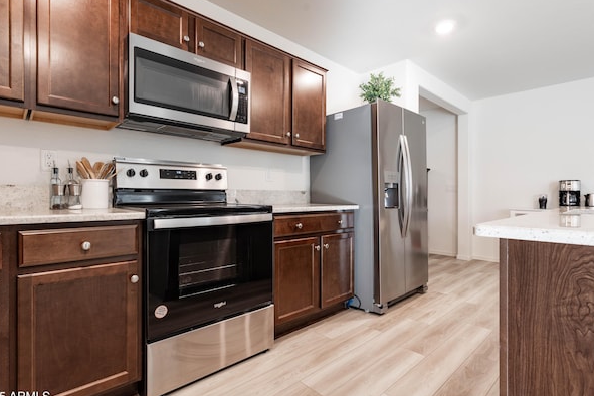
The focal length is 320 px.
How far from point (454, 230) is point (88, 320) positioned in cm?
500

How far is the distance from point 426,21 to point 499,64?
1477 mm

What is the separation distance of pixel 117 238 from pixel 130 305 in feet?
1.03

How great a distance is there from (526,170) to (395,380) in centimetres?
407

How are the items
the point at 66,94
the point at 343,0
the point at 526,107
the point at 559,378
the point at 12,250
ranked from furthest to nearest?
the point at 526,107
the point at 343,0
the point at 66,94
the point at 12,250
the point at 559,378

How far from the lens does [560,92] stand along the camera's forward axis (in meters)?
4.19

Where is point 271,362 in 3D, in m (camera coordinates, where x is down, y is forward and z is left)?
(0.97, 1.87, 0.15)

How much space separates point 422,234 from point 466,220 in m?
2.21

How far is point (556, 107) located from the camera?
422cm

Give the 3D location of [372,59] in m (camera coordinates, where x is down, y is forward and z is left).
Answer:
(-1.45, 3.36, -0.79)

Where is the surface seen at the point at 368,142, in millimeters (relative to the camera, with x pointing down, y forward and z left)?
(-461, 2651, -591)

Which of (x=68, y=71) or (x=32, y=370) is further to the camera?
(x=68, y=71)

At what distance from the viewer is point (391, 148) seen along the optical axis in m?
2.72

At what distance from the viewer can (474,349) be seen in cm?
202

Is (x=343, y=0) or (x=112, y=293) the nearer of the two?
(x=112, y=293)

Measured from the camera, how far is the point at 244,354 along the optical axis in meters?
1.86

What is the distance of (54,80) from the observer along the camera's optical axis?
1558 mm

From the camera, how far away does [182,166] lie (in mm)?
2151

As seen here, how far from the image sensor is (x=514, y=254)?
2.91 ft

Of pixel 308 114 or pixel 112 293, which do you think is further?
pixel 308 114

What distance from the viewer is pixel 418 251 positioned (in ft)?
9.95

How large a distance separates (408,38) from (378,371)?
275cm

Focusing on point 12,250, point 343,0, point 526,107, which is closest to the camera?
point 12,250
